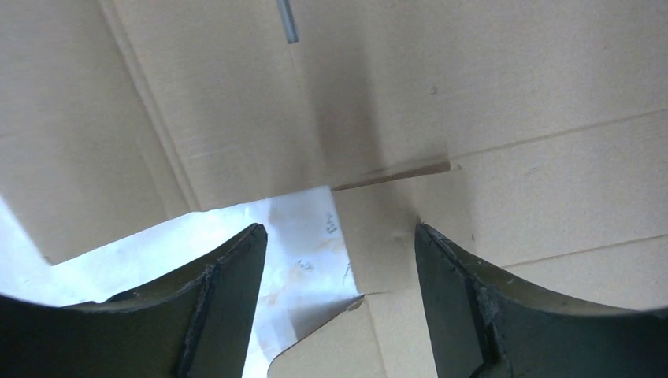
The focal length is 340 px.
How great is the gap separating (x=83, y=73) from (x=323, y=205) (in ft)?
0.38

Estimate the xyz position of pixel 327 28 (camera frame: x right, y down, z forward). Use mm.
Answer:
(-5, -64, 135)

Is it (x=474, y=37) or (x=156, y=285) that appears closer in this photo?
(x=156, y=285)

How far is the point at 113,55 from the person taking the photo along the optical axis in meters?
0.14

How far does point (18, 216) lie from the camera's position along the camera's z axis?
0.16 metres

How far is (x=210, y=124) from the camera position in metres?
0.15

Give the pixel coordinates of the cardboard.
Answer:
(488,94)

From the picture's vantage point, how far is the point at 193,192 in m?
0.16

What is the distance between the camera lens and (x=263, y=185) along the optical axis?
155mm

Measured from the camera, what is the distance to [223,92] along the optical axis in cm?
14.3

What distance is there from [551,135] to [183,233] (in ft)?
0.57

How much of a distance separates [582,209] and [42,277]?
10.53 inches

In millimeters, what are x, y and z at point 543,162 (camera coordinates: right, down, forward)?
(90, -12, 148)

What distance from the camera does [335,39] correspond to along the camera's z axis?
0.446 ft

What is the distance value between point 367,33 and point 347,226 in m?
0.08

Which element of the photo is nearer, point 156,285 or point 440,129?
point 156,285

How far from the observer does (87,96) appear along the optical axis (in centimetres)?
14.5
